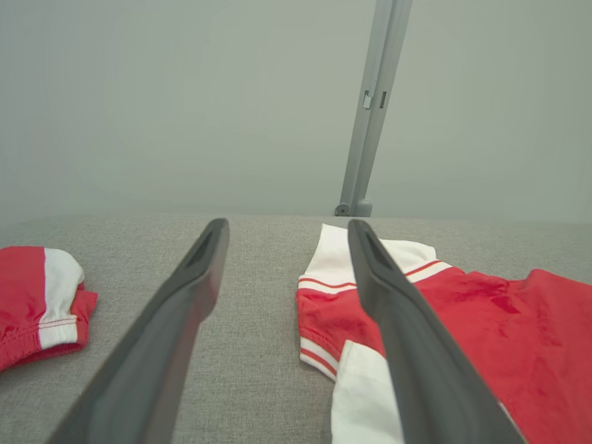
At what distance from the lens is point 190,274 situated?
0.255 ft

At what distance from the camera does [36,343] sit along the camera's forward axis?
183 millimetres

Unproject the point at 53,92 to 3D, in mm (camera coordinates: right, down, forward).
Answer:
(-474, -254, 540)

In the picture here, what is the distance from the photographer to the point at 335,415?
167 mm

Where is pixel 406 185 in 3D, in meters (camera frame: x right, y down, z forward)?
(0.271, -0.092, 0.760)

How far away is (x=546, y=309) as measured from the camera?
26.9 cm

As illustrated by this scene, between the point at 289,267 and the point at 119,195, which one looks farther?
the point at 119,195

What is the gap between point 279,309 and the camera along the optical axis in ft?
0.861

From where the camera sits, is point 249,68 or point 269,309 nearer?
point 269,309

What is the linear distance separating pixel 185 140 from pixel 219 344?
508 mm

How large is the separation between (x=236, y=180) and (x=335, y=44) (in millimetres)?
344

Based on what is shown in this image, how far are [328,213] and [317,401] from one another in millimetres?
578

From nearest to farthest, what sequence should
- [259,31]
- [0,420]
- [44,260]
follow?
[0,420]
[44,260]
[259,31]

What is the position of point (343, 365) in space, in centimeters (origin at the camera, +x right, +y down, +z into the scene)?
(2.8, 8.6, 18.6)

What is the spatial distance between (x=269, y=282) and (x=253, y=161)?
1.400 feet

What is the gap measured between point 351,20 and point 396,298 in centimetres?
61.9

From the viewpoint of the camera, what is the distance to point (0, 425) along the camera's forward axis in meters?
0.164

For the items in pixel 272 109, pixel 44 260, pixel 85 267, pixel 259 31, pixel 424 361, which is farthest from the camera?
pixel 272 109

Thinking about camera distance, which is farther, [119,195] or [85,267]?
[119,195]

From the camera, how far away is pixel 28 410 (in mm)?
173

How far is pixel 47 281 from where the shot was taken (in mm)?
221

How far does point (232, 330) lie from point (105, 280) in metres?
0.136

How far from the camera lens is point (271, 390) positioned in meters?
0.204
